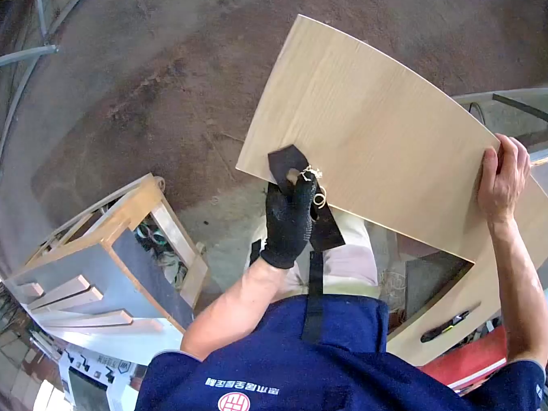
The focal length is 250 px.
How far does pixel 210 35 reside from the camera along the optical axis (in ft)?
2.912

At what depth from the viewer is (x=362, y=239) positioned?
64.4 cm

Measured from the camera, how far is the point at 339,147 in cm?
30.6

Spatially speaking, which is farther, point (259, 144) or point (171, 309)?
point (171, 309)

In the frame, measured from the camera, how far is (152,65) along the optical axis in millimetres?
985

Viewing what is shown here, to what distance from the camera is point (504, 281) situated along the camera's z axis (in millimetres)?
252

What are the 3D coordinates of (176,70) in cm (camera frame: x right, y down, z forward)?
(-47.6, -62.8, 99.8)

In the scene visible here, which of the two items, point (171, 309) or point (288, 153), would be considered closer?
point (288, 153)

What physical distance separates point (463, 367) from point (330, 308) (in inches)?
59.91

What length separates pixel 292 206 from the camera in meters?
0.330

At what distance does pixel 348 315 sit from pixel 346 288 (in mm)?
69

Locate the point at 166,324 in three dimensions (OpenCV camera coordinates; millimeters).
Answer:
(-302, 323, 585)

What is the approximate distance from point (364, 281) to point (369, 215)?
0.263 metres

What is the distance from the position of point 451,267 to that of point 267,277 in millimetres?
365

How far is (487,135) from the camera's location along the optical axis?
26.0 cm

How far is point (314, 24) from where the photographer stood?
22.6 cm

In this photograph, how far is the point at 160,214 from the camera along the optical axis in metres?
1.101

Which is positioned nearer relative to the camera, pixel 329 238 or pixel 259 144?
pixel 259 144

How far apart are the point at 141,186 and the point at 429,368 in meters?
1.853

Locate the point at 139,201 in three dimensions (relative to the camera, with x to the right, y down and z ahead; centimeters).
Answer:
(-58.8, -1.3, 97.6)

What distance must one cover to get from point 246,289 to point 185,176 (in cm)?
106.5
